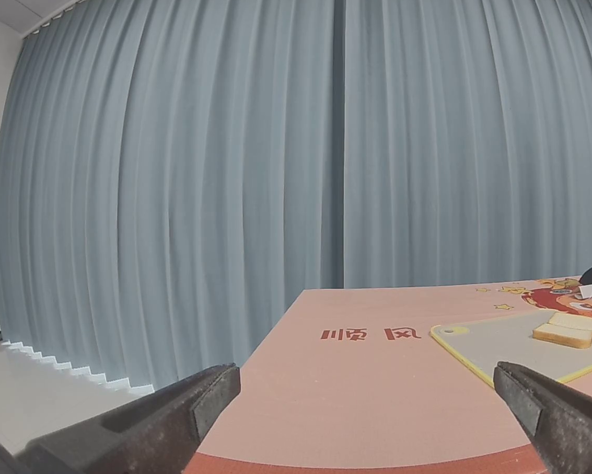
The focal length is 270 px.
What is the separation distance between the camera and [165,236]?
1.34m

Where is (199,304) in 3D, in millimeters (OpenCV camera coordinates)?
(-481, 325, 1324)

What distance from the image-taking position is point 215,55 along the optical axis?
4.176ft

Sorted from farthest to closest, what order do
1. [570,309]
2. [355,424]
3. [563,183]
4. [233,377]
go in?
[563,183], [570,309], [355,424], [233,377]

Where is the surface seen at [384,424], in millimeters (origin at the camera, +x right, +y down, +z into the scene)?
(63, 148, 181)

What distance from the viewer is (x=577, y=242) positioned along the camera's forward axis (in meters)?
0.93

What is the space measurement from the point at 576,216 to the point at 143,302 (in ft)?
7.62

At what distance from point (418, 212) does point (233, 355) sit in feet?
3.73

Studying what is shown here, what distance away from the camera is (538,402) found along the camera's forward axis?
0.175 feet

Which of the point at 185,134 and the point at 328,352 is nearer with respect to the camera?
the point at 328,352

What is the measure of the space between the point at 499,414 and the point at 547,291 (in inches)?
20.76

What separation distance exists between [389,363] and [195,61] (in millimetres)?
1661

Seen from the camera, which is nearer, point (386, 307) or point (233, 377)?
point (233, 377)

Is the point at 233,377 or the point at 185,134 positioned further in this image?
the point at 185,134

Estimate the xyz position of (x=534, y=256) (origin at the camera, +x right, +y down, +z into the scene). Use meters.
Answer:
(1.147, 0.101, 1.002)

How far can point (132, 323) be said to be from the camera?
141.3cm

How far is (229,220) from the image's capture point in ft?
4.26

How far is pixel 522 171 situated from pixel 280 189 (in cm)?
116.9

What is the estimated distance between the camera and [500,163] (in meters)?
1.03

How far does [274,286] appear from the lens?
1.24 m

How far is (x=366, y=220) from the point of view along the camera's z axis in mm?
1162

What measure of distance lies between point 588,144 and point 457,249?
1.01 meters

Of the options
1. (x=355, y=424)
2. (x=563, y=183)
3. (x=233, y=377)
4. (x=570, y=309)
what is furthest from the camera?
(x=563, y=183)
